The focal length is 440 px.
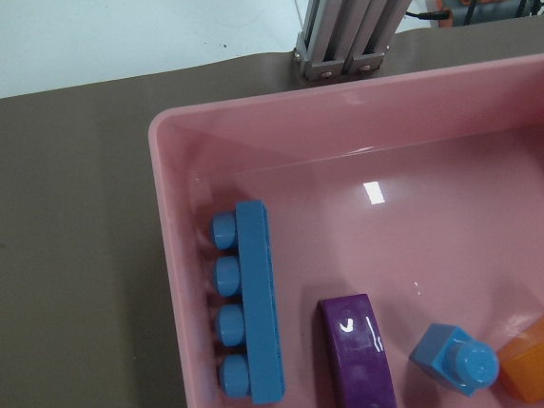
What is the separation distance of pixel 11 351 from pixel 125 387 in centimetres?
8.1

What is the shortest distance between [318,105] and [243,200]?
104mm

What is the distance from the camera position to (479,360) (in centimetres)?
26.1

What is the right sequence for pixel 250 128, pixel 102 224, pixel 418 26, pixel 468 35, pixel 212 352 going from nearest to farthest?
pixel 250 128 < pixel 212 352 < pixel 102 224 < pixel 468 35 < pixel 418 26

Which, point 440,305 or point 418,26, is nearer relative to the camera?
point 440,305

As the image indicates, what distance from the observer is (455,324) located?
1.059 feet

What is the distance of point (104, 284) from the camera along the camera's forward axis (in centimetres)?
31.5

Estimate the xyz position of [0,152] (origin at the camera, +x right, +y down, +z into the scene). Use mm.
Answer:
(-205, -39, 335)

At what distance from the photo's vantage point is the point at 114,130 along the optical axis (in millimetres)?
344

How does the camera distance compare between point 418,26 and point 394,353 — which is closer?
point 394,353

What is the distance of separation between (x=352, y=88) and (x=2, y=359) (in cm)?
28.9

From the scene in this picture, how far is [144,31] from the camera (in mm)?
489

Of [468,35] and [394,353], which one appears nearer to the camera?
[394,353]

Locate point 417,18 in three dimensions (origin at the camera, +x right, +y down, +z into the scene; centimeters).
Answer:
(16.4, -20.9, 49.4)

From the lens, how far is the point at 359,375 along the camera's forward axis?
0.905ft

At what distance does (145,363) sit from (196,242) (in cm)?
8.9

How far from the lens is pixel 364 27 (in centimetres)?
30.7

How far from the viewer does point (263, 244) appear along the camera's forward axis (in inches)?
11.69

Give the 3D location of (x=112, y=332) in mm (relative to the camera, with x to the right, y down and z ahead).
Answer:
(-110, 89, 308)

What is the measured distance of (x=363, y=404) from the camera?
270mm

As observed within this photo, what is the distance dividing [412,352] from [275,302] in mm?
104

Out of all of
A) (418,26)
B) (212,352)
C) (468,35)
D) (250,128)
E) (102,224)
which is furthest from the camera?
(418,26)

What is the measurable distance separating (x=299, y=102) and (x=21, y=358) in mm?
251
